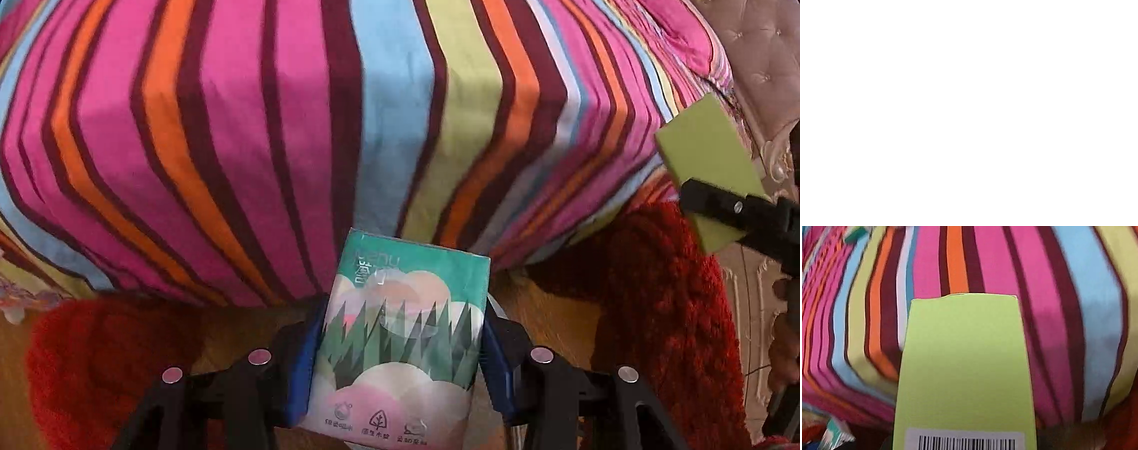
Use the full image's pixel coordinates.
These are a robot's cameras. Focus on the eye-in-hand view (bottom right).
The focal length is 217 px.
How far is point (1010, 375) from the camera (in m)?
0.080
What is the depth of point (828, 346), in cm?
24.1
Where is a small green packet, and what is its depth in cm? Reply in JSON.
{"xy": [859, 226], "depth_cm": 27.6}
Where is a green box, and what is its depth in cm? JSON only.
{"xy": [965, 378], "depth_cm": 7.9}
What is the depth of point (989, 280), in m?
0.158
